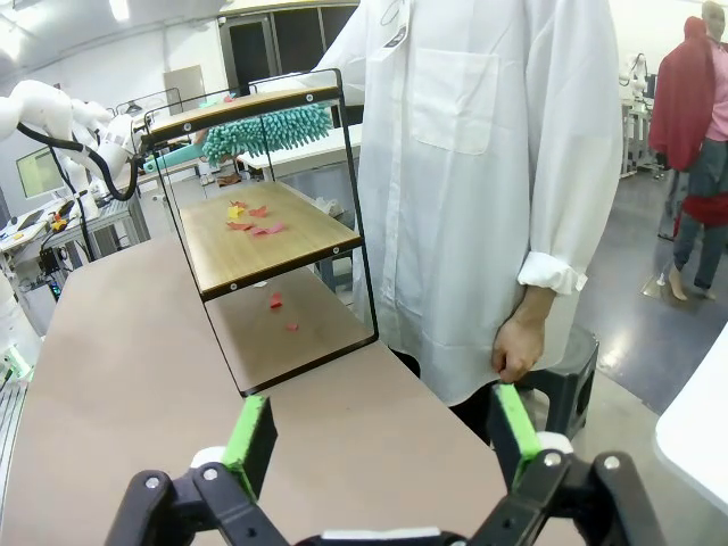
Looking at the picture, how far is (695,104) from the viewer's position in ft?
4.053

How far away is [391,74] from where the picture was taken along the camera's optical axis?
519 mm

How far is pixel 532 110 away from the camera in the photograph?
42.9cm

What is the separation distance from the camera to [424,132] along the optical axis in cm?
50.5

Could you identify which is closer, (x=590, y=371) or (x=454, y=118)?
(x=454, y=118)

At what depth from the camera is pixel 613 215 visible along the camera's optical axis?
106.42 inches

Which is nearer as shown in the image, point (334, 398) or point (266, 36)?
point (334, 398)

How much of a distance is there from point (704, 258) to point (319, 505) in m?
2.177

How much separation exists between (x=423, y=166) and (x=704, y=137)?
1.706 metres

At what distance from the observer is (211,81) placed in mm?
5301

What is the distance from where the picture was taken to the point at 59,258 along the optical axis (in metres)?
2.091

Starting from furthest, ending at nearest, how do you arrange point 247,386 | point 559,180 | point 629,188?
point 629,188, point 247,386, point 559,180

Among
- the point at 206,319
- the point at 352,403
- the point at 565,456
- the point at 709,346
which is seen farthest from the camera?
the point at 709,346

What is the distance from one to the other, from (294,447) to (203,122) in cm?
35.9

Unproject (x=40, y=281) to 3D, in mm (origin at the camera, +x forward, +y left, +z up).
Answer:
(2109, 2144, 7)

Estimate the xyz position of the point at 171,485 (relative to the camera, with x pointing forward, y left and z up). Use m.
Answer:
(0.091, 0.051, -0.054)

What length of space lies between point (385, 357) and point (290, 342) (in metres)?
0.149

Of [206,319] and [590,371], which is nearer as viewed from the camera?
[206,319]

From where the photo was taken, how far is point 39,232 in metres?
1.993

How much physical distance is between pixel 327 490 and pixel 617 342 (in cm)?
166.4

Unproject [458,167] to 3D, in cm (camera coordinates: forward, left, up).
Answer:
(47.7, -11.4, 14.0)

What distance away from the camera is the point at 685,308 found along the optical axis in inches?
64.50

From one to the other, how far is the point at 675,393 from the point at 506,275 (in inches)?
52.82
